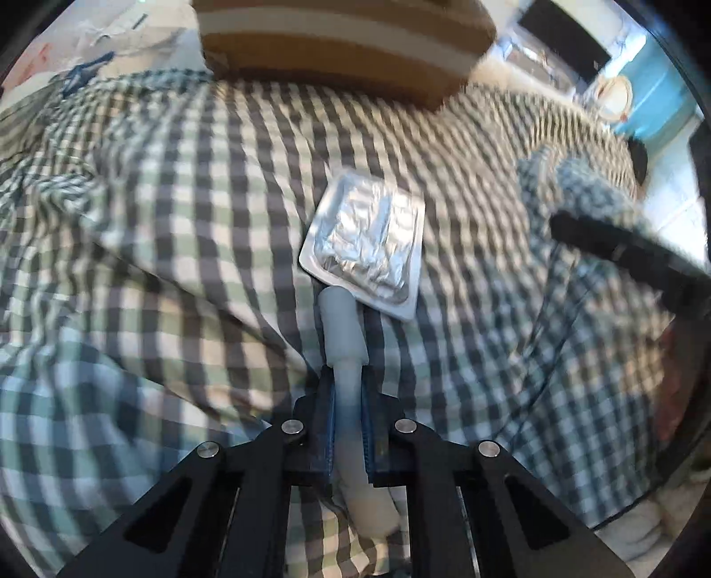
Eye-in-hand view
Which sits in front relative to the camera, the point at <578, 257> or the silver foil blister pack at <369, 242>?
The silver foil blister pack at <369, 242>.
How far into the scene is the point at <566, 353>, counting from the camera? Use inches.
5.7 in.
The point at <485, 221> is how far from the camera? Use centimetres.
19.4 cm.
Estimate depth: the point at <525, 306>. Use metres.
0.176 m.
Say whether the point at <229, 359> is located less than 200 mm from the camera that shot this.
Yes.
